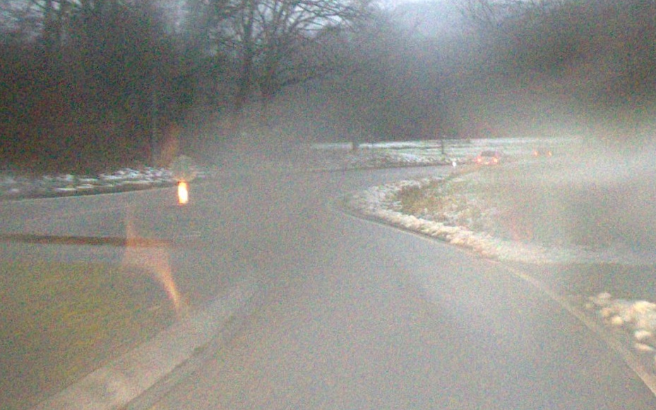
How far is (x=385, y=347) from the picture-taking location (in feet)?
30.7

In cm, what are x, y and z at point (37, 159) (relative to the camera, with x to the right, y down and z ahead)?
(-1123, -168, 4499)

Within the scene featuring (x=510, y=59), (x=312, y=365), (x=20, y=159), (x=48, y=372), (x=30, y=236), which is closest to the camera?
(x=48, y=372)

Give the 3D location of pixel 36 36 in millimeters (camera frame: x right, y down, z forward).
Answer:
(-12354, -6843, 49144)

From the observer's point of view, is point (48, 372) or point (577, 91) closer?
point (48, 372)

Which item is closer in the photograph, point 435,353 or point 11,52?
point 435,353

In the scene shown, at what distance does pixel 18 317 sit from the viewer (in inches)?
381

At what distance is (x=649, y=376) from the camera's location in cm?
823

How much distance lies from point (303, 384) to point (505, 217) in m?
20.5

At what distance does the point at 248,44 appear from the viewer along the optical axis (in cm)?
7128

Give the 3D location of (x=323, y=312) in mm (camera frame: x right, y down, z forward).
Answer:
(-36, 1012, 11293)

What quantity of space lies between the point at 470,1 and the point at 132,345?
4190 cm

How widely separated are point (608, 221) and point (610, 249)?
3.69 metres

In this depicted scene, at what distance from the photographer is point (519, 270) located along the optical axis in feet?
53.7

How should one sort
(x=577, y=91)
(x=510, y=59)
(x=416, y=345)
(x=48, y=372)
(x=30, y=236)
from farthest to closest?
(x=510, y=59)
(x=577, y=91)
(x=30, y=236)
(x=416, y=345)
(x=48, y=372)

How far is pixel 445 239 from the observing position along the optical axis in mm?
21900

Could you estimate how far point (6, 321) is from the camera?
30.7 feet

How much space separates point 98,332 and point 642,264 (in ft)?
33.2

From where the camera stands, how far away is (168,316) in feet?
32.3

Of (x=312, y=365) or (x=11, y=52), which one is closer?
(x=312, y=365)

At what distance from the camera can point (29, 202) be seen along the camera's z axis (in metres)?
30.1

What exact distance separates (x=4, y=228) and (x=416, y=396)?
12.7 m

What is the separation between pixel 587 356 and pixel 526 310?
8.82 feet
